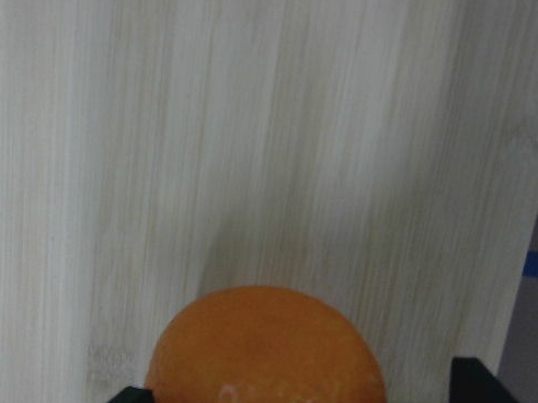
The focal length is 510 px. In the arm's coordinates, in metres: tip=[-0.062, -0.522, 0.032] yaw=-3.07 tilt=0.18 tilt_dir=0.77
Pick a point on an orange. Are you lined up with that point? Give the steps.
Orange: pixel (271, 376)
Going straight down, the gripper lands at: (294, 344)
Gap right in the image ~ -0.002 m
Gap up in the image ~ 0.023 m (measured parallel to the ground, though from here the point appears below the landing spot)
Image right, in the arm's axes = (cos(yaw), sin(yaw)) = (cos(-3.07), sin(-3.07)) = (-0.997, -0.072)
Image up, in the arm's axes = (-sin(yaw), cos(yaw)) = (0.072, -0.997)
Move = gap right * image right + gap up * image up = -0.002 * (-0.997, -0.072) + 0.023 * (0.072, -0.997) = (0.004, -0.023) m
Target = tip + move = (-0.062, -0.522) + (0.004, -0.023) = (-0.058, -0.545) m
Distance to move = sqrt(0.004**2 + (-0.023)**2) = 0.023 m
Lined up (within 0.02 m)? 0.023 >= 0.02, so no
